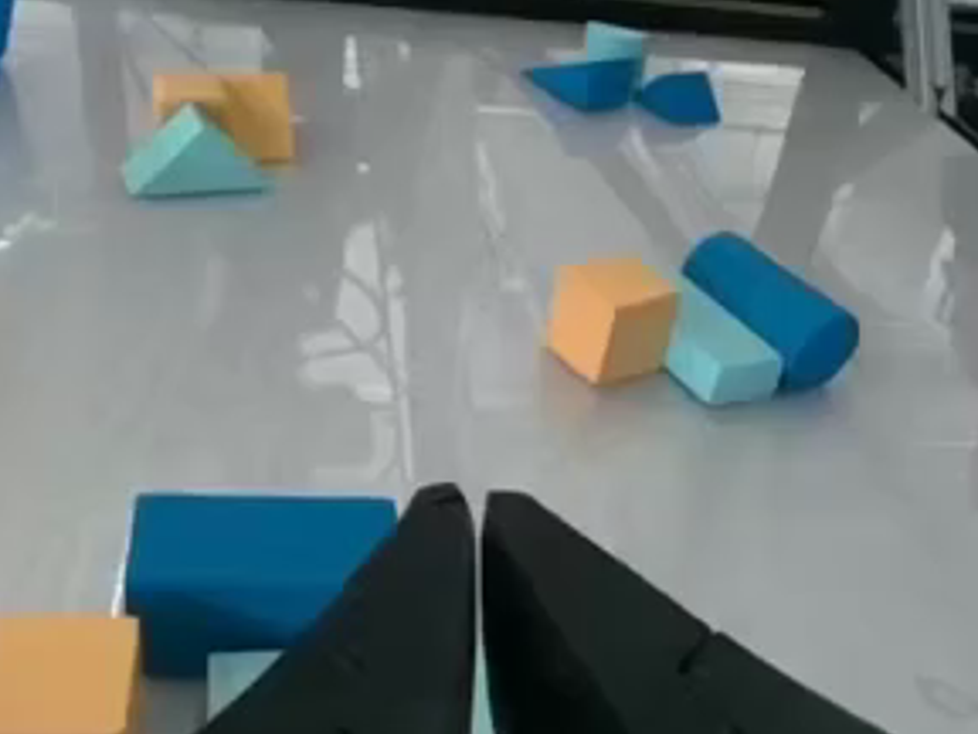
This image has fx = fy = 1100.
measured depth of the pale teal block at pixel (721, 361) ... 17.2 in
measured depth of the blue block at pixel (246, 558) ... 11.3 in
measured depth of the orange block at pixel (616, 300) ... 17.0 in
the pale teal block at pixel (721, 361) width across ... 1.8 in
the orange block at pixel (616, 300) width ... 1.9 in
